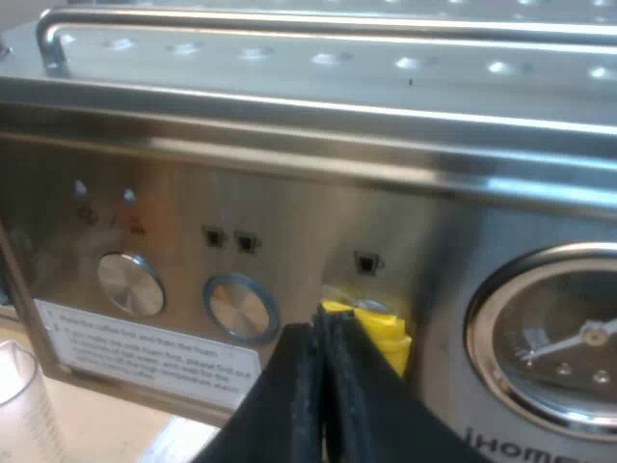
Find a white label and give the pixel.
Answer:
[145,359]

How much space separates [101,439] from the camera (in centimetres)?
45.1

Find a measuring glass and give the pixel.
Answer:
(18, 400)

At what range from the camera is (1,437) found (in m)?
0.400

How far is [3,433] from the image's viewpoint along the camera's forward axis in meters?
0.402

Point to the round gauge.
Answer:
(554, 343)
